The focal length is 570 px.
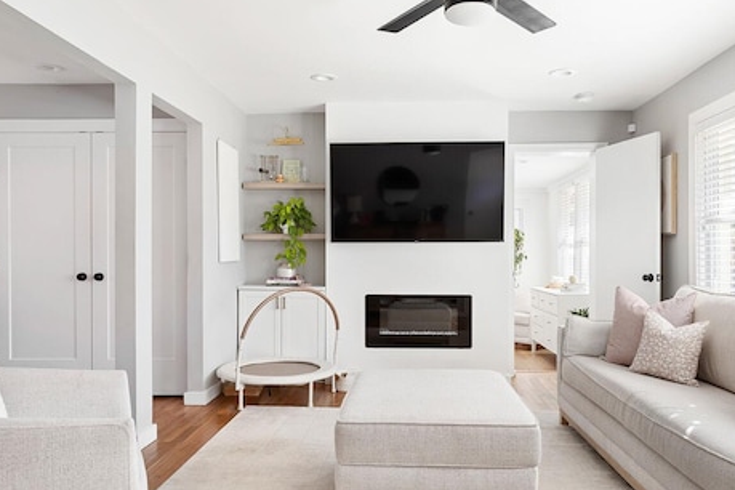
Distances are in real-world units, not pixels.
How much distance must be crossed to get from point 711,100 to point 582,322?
175cm

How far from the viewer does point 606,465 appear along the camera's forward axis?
2.90 metres

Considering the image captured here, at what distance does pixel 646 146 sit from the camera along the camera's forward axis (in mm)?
4406

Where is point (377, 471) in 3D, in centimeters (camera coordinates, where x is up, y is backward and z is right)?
(-83, -205, 4)

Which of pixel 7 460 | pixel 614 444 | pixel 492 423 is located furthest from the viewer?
pixel 614 444

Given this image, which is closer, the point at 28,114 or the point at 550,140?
the point at 28,114

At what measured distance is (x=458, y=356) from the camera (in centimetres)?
485

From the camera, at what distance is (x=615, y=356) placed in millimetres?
3211

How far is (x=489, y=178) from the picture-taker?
4787 mm

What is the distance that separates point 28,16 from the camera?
2.38 meters

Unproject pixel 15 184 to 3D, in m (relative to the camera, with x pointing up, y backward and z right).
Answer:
(0.43, -4.26, -2.57)

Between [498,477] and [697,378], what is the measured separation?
1.59m

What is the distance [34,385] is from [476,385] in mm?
1827

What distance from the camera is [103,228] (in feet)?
14.0

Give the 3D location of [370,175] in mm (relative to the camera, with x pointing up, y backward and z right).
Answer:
(586, -4832, 33)

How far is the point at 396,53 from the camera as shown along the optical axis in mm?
3730

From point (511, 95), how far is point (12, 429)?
418 cm

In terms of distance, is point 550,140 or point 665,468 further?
point 550,140

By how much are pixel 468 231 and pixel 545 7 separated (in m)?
2.13

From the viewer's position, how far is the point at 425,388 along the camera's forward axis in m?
2.58

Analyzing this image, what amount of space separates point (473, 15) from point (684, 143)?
2.66 metres

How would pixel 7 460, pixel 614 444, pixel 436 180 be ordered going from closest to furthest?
pixel 7 460
pixel 614 444
pixel 436 180

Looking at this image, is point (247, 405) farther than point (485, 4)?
Yes
